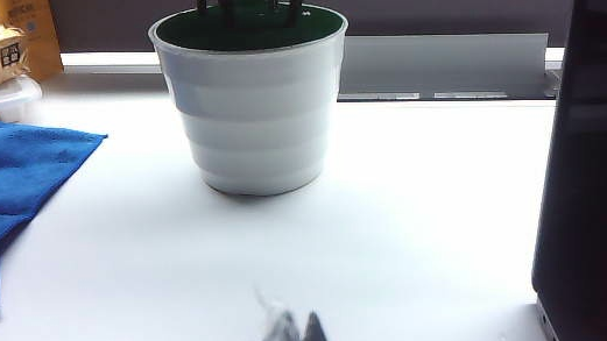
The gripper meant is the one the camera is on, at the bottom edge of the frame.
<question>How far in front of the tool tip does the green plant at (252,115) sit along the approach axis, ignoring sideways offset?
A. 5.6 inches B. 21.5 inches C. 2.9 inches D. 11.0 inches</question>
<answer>D.</answer>
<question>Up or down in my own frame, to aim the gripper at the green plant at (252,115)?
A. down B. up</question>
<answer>A.</answer>
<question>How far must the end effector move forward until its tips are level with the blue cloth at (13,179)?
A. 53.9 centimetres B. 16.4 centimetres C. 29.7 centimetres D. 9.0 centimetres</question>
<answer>C.</answer>
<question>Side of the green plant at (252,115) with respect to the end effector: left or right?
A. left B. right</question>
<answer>A.</answer>
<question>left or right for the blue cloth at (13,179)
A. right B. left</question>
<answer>B.</answer>
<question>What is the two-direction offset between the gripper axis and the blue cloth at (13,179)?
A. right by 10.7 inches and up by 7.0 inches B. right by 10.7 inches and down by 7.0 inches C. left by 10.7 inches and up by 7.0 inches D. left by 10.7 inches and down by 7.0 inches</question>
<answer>D.</answer>
